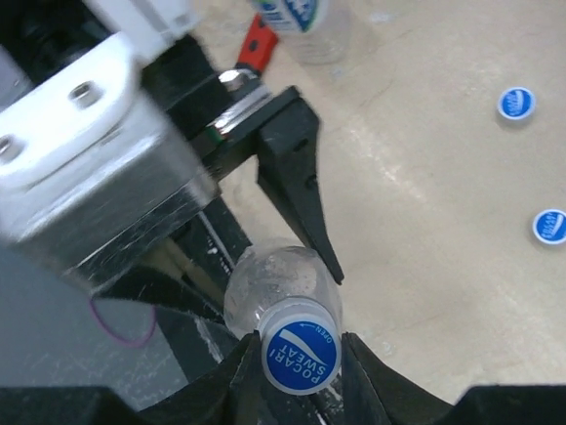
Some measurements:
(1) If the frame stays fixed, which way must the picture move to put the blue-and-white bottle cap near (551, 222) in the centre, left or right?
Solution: Left.
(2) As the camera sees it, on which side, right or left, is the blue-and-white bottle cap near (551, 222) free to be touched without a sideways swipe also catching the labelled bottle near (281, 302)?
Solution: Right.
